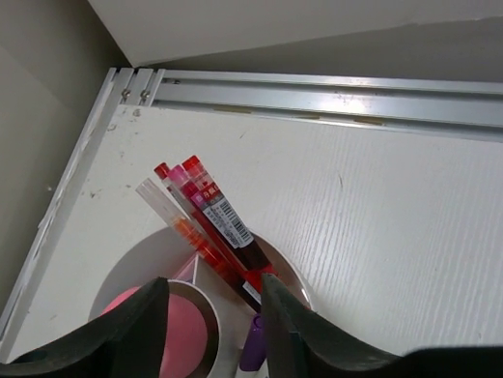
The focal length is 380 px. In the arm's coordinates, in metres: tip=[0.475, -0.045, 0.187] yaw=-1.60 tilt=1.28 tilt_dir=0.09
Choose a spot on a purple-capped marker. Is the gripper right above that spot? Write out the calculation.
Purple-capped marker: pixel (255, 348)
Spot straight below the gripper: (305, 333)
Error right in the image ≈ -0.001 m
Error up in the image ≈ -0.020 m
Image right, in the arm's axes = (cos(yaw), sin(yaw)) = (cos(-1.60), sin(-1.60)) = (-0.029, -1.000)
Image up, in the arm's axes = (-sin(yaw), cos(yaw)) = (1.000, -0.029)
Move = error right × image right + error up × image up = -0.001 × (-0.029, -1.000) + (-0.020) × (1.000, -0.029) = (-0.020, 0.002) m
Target = tip + move = (0.475, -0.045) + (-0.020, 0.002) = (0.455, -0.043) m
Distance to move = √((-0.020)² + 0.002²) = 0.02010 m
Lined up (within 0.02 m)? 0.02010 ≥ 0.02, so no
